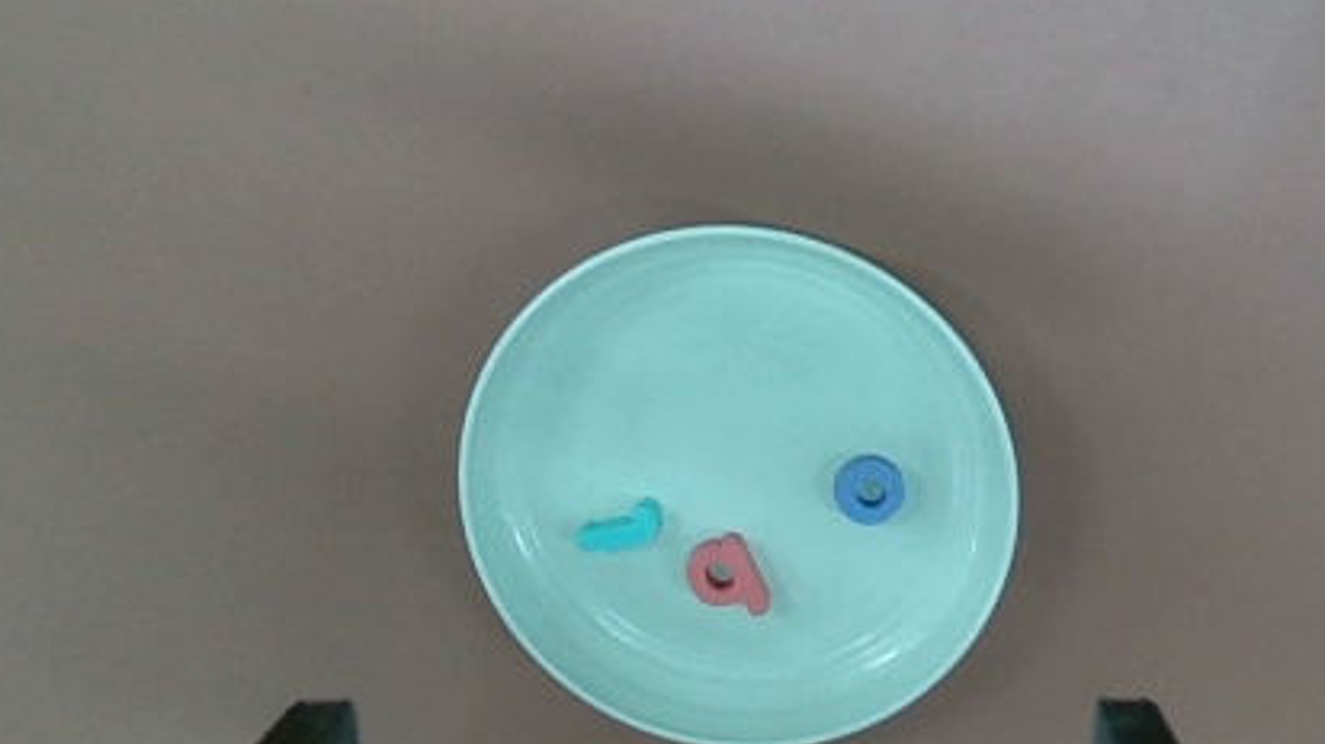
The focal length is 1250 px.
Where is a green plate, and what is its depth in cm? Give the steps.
Pixel: (704, 370)
Endpoints: (460, 489), (1015, 489)
Span in pixels = 1015 - 460 = 555 px
Actual span ≈ 19.7 cm
Distance from the camera = focal length · actual span / span in pixels = 1250 · 19.7 / 555 = 44.4 cm
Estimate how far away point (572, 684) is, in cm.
45.7
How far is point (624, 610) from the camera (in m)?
0.472
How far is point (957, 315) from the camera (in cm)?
44.4
